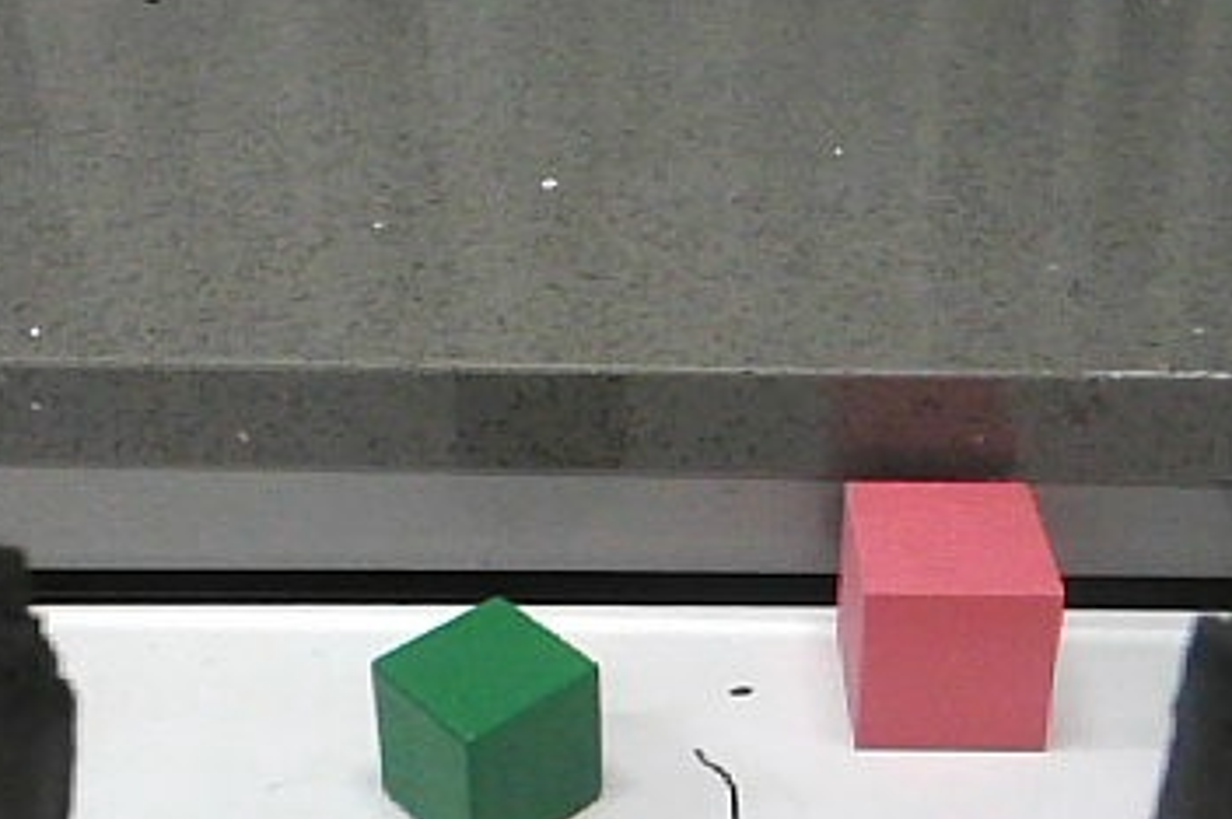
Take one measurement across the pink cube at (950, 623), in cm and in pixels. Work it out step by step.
Actual size ≈ 8.1 cm
Endpoints: (950, 484), (950, 747)
Size in pixels = 747 - 484 = 263 px
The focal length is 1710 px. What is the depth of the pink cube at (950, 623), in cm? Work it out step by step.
Depth = focal length × actual size / size in pixels = 1710 × 8.1 / 263 = 52.7 cm
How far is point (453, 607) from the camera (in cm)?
59.5
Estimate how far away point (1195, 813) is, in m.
0.100
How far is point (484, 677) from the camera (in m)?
0.488
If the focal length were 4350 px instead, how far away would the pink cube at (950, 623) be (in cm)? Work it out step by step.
Depth = focal length × actual size / size in pixels = 4350 × 8.1 / 263 = 134.0 cm
